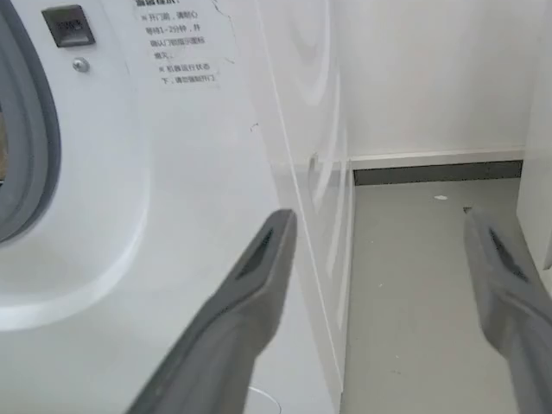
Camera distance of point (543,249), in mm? Roughly 549 mm.
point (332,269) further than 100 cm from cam Nope.
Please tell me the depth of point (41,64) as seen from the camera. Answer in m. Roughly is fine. Roughly 0.29 m.
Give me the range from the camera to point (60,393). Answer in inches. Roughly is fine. Roughly 21 in.
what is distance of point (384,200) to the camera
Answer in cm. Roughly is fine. Roughly 88 cm.
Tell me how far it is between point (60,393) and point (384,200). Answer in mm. Roughly 619 mm.
